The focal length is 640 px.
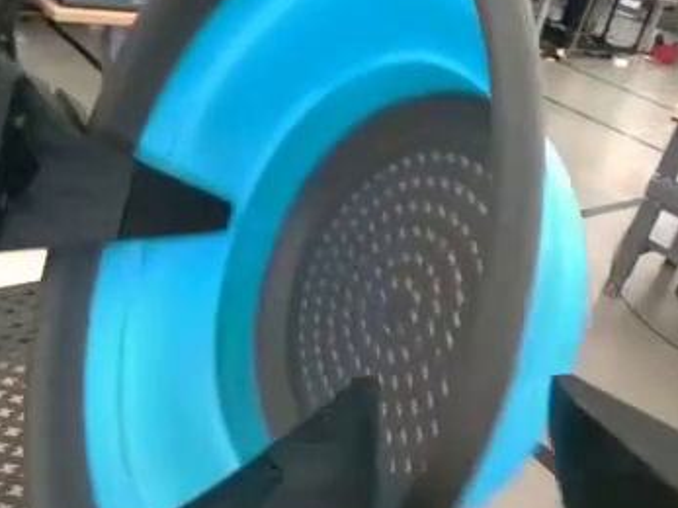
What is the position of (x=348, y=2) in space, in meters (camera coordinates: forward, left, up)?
(0.193, -0.004, 0.075)

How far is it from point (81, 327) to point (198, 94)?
88 mm

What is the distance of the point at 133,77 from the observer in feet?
0.721

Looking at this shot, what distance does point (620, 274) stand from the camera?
2.676 metres

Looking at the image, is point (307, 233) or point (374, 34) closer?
point (374, 34)

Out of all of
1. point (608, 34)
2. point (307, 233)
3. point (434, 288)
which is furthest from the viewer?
point (608, 34)

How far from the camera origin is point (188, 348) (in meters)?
0.224

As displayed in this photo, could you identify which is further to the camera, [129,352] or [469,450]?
[129,352]

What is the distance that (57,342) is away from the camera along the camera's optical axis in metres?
0.218

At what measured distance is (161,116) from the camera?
22.5cm

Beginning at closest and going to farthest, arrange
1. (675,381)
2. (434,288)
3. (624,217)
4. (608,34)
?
(434,288), (675,381), (624,217), (608,34)

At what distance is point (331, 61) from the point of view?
21.0 cm

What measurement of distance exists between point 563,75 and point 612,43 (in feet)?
1.925

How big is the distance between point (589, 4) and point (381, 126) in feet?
19.175

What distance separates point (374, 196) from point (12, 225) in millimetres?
113

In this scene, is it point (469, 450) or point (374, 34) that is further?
point (374, 34)

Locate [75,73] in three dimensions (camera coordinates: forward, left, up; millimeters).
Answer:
(3311, 1292, 889)

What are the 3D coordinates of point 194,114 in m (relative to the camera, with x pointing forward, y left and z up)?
(0.226, 0.049, 0.048)

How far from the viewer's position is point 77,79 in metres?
3.258

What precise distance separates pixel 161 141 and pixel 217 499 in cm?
18.3

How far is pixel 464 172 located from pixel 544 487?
1697 mm

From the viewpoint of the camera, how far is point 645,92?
4.970m

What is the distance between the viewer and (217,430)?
214mm
